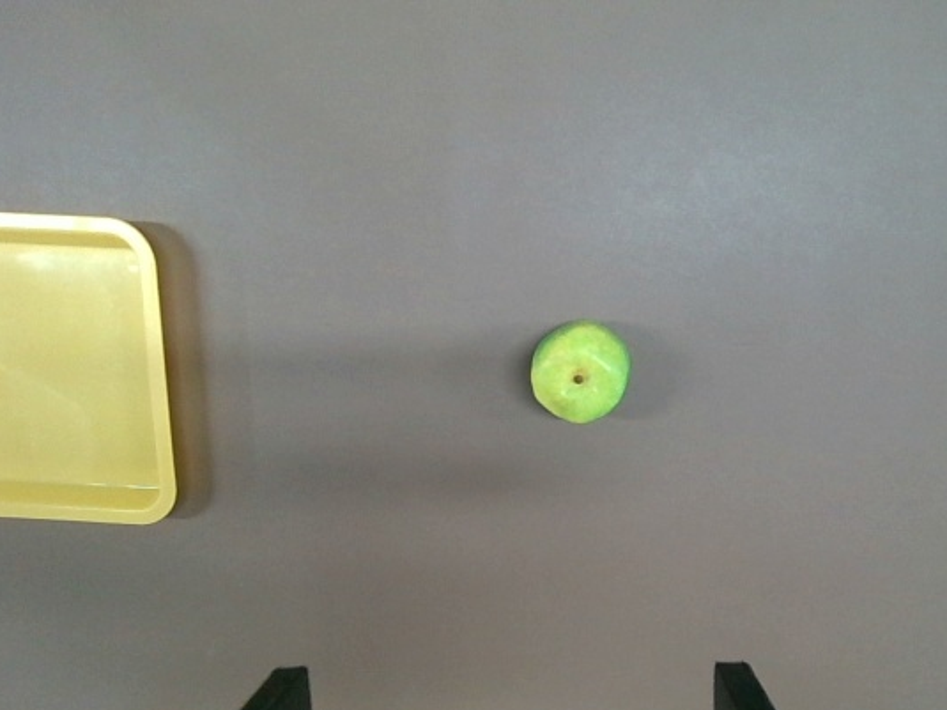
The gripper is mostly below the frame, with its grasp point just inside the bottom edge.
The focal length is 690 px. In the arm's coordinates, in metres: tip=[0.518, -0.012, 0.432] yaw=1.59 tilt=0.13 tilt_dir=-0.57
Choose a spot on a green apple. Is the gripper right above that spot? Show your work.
Green apple: at (579, 367)
Going straight down, the gripper lands at: (574, 397)
Offset right in the picture ≈ 0.003 m
Offset up in the picture ≈ 0.024 m
Picture right, in the arm's axes = (cos(yaw), sin(yaw)) = (cos(1.59), sin(1.59)) = (-0.019, 1.000)
Picture up, in the arm's axes = (-sin(yaw), cos(yaw)) = (-1.000, -0.019)
Move = offset right * picture right + offset up * picture up = 0.003 * (-0.019, 1.000) + 0.024 * (-1.000, -0.019) = (-0.024, 0.003) m
Target = tip + move = (0.518, -0.012) + (-0.024, 0.003) = (0.494, -0.009) m
Length of the move = sqrt((-0.024)^2 + 0.003^2) = 0.024 m
Lined up (within 0.02 m)? 0.024 >= 0.02, so no
